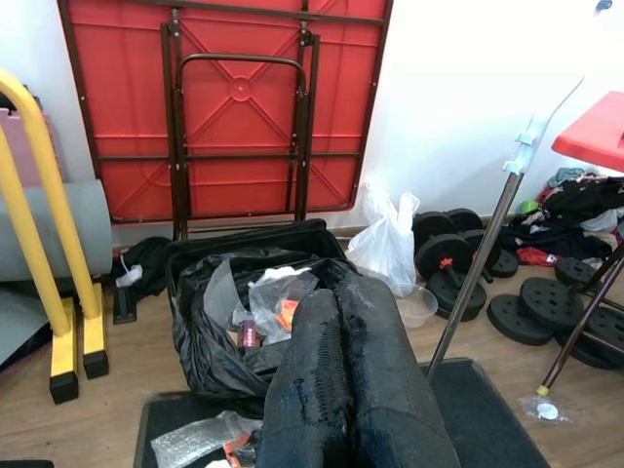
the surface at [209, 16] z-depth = 104 cm
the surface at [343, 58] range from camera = 121 cm
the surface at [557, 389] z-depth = 116 cm
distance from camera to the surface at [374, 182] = 157 cm
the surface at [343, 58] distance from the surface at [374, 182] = 51 cm
